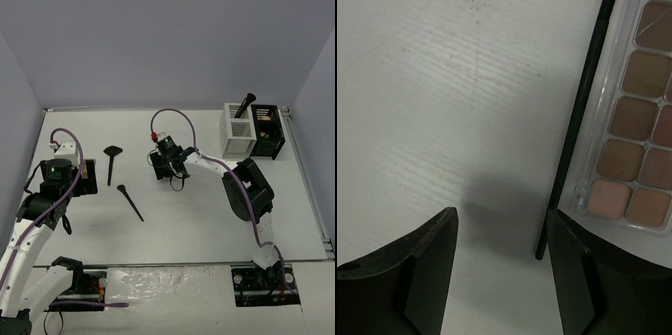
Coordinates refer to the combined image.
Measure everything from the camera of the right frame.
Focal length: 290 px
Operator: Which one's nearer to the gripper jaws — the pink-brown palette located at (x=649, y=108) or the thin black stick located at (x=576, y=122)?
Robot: thin black stick
